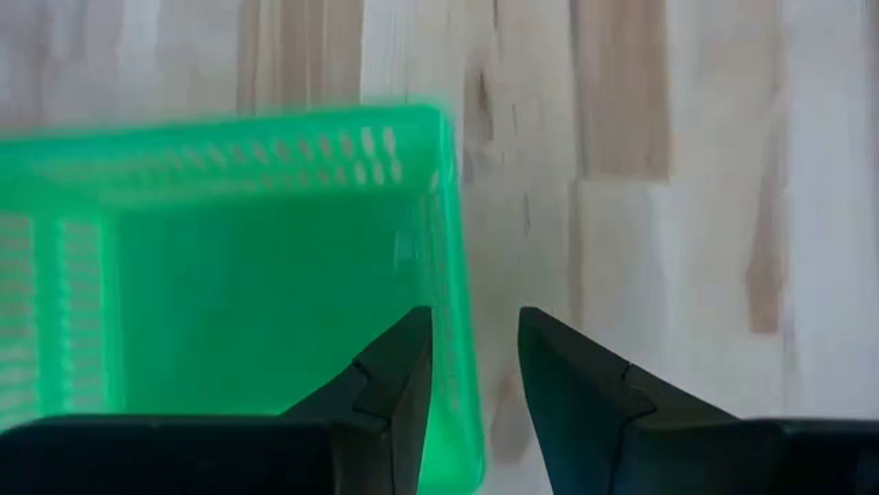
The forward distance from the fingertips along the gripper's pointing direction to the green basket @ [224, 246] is 3.0 inches.
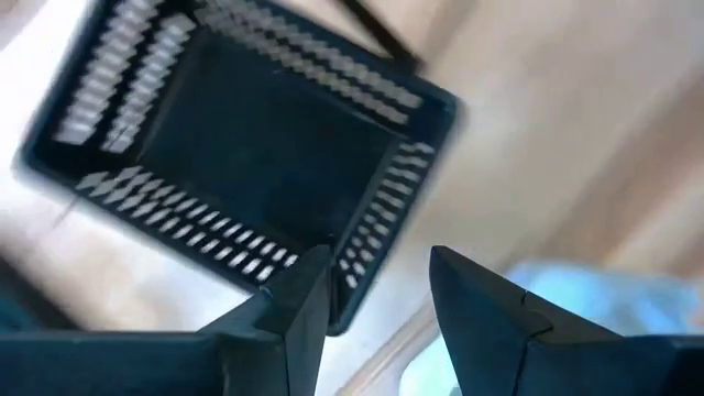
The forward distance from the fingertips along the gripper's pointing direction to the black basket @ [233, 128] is 4.1 inches.
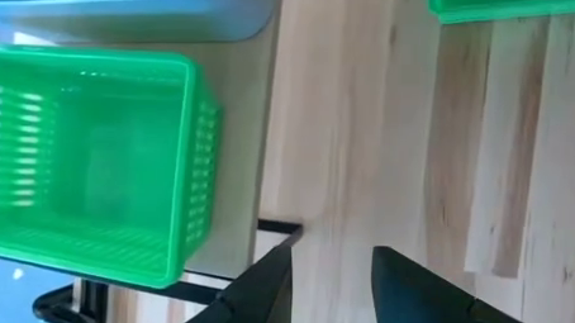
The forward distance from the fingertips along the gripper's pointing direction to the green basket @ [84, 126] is 7.0 inches.
